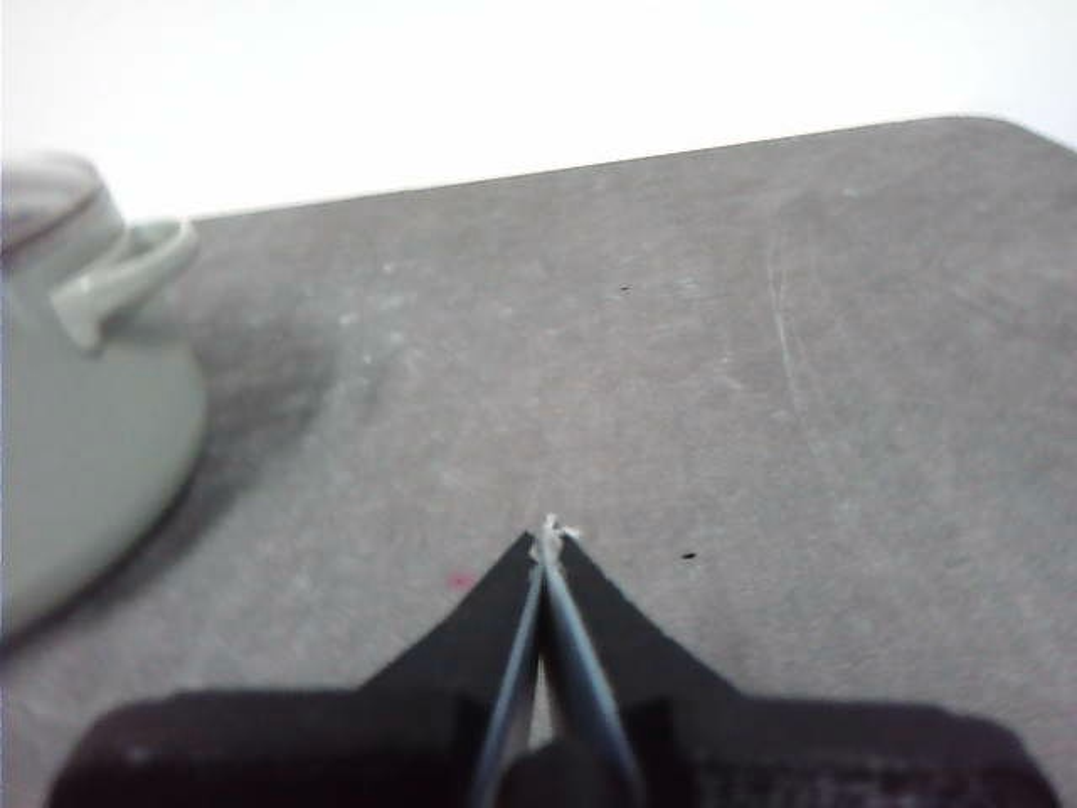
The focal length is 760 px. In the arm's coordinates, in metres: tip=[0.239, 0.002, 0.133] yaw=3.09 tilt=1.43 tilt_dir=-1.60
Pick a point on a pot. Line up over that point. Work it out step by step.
Pot: at (83, 406)
Going straight down, the gripper lands: below the image
Gap right in the image ≈ -0.182 m
Gap up in the image ≈ 0.156 m
Image right, in the arm's axes = (cos(yaw), sin(yaw)) = (cos(3.09), sin(3.09)) = (-0.999, 0.052)
Image up, in the arm's axes = (-sin(yaw), cos(yaw)) = (-0.052, -0.999)
Move = gap right × image right + gap up × image up = -0.182 × (-0.999, 0.052) + 0.156 × (-0.052, -0.999) = (0.174, -0.165) m
Goal = tip + move = (0.239, 0.002) + (0.174, -0.165) = (0.413, -0.163) m
Length of the move = √(0.174² + (-0.165)²) = 0.240 m
Lined up before the move (within 0.02 m)? 0.240 ≥ 0.02, so no
